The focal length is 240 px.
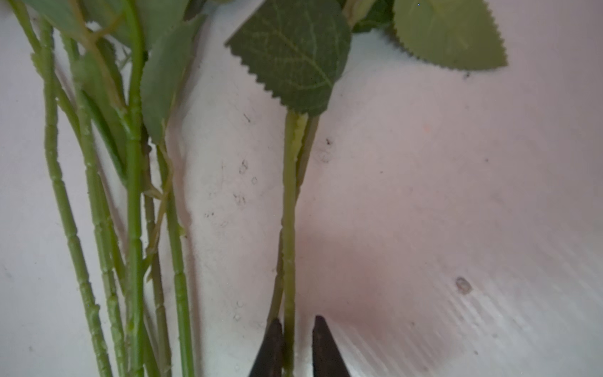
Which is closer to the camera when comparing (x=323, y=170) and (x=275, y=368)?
(x=275, y=368)

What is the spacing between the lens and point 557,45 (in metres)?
0.086

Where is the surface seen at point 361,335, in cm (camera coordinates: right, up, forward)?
(2.5, -5.7, 9.9)

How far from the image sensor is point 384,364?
9.7 centimetres

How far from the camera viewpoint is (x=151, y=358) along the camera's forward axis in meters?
0.121

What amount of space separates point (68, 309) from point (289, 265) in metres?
0.149

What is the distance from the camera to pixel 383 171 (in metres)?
0.098

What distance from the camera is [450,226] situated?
92mm

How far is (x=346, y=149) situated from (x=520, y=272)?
75mm

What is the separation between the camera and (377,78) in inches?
3.91

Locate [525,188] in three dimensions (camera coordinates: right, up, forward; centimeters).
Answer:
(7.9, 0.0, 8.7)

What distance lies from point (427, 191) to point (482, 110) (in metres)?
0.033

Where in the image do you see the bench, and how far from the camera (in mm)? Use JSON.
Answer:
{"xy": [447, 202], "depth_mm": 93}

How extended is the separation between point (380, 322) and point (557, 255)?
64 millimetres

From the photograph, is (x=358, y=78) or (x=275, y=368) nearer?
(x=275, y=368)

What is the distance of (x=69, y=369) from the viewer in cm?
14.0

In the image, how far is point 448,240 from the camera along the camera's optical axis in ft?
0.303
